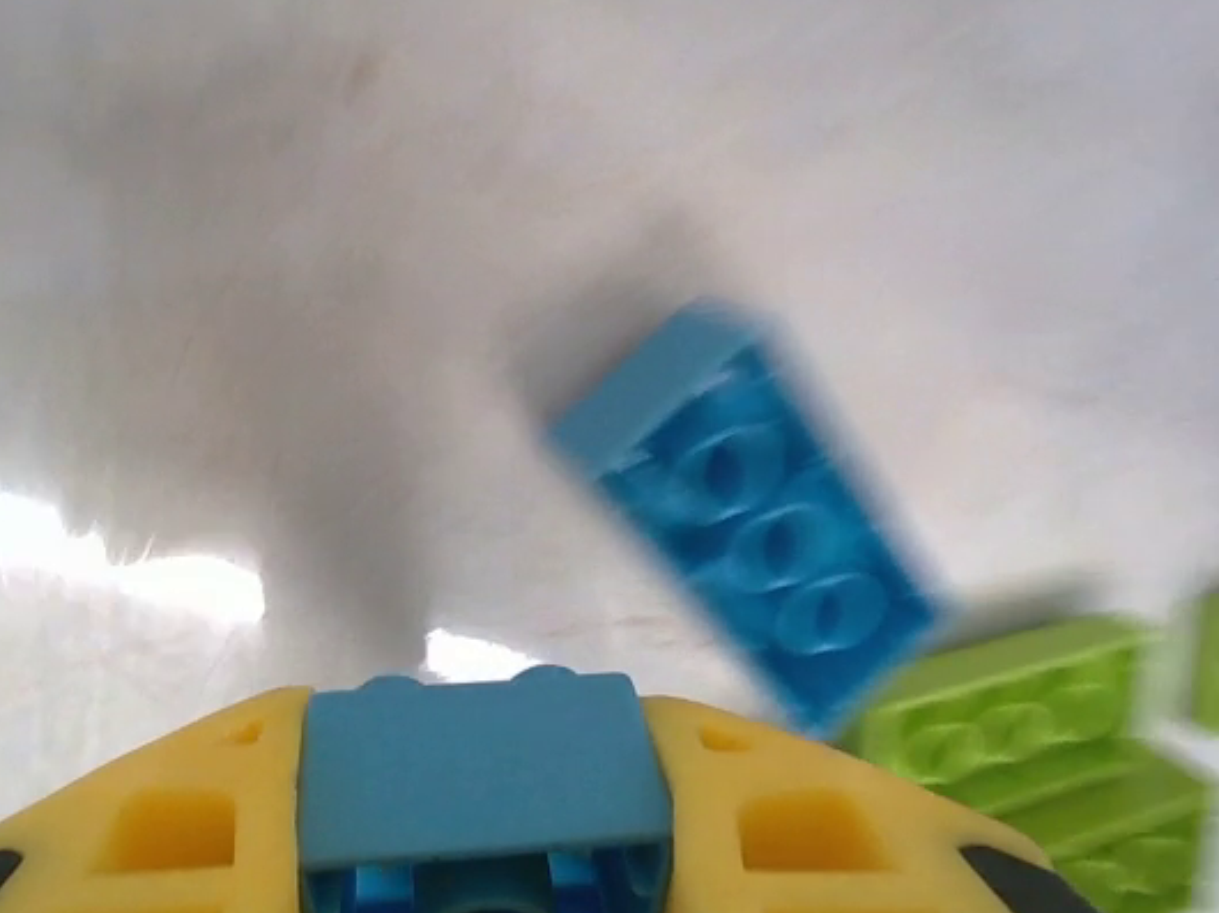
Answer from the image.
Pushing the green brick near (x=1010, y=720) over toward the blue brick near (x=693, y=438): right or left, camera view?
left
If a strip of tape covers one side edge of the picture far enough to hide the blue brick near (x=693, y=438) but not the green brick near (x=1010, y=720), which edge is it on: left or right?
left
